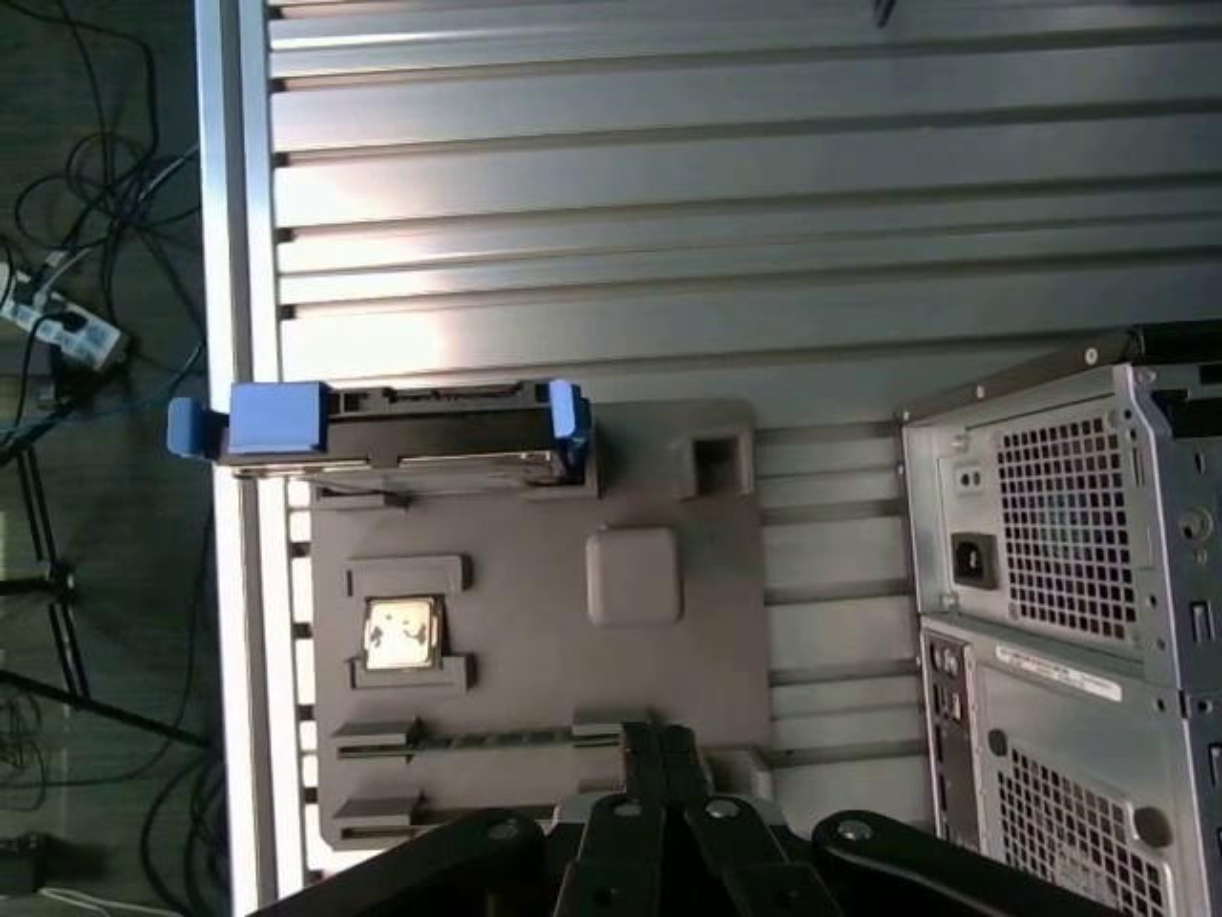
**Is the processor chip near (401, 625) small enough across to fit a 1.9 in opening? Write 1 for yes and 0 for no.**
1

